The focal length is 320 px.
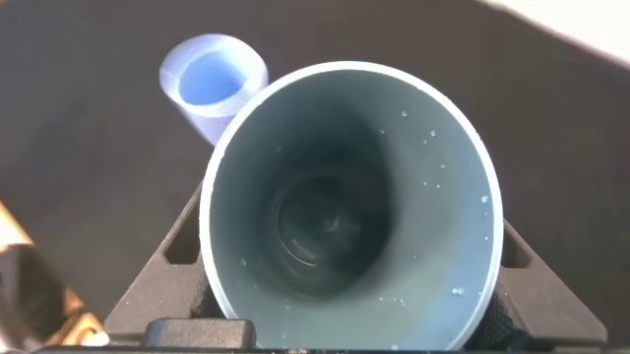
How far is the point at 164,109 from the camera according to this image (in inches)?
14.82

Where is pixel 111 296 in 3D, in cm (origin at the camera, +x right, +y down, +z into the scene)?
(-18.4, 10.6, 29.0)

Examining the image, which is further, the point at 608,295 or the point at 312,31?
the point at 312,31

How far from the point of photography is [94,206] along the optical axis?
329mm

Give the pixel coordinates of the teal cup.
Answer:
(350, 206)

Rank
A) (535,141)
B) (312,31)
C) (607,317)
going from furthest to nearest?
(312,31) > (535,141) > (607,317)

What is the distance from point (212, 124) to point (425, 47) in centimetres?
28.8

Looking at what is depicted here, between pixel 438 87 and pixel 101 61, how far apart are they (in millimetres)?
428

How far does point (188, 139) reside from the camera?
35.7cm

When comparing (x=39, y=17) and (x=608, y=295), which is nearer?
(x=608, y=295)

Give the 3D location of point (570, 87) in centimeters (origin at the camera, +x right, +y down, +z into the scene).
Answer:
(30.1, -10.9, 36.9)

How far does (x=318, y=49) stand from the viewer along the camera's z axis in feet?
1.329

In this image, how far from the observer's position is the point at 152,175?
0.340 m

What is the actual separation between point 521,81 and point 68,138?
1.751 feet

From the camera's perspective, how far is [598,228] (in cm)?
30.2

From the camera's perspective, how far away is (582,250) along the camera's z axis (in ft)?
0.963

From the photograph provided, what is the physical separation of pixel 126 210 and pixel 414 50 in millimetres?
381

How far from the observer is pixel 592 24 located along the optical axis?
40.5 cm
